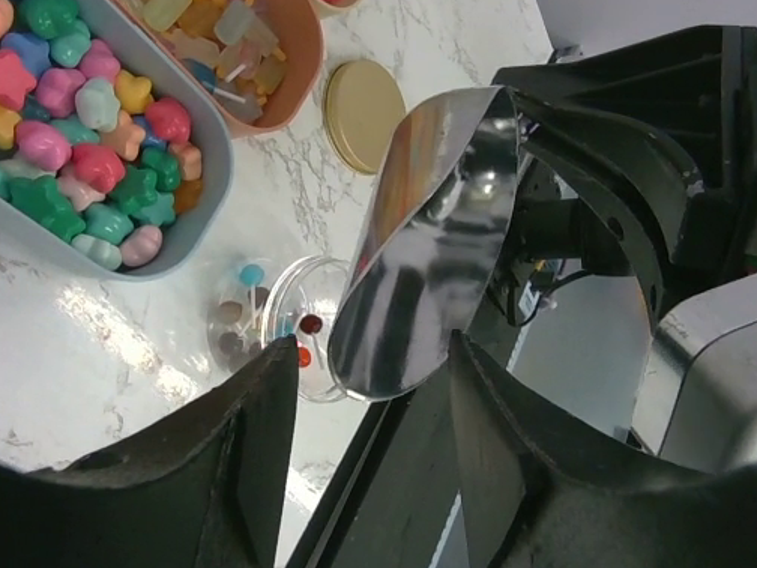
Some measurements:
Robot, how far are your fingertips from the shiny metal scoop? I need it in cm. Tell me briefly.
Approximately 4.4 cm.

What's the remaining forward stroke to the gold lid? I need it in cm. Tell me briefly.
29.2 cm in the pointing direction.

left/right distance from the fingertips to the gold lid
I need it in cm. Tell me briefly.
0.8 cm left, approximately.

